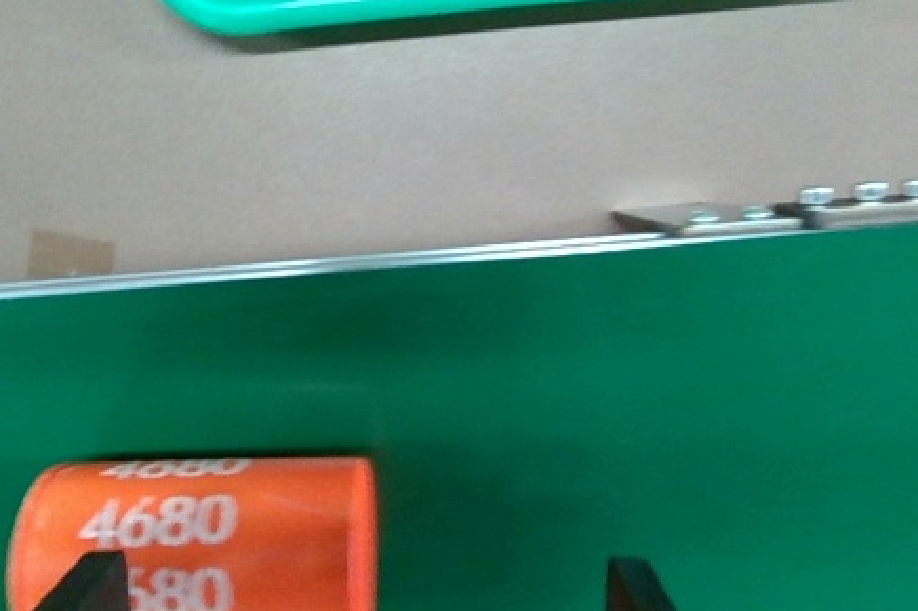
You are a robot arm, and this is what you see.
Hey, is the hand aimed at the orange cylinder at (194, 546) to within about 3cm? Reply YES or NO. NO
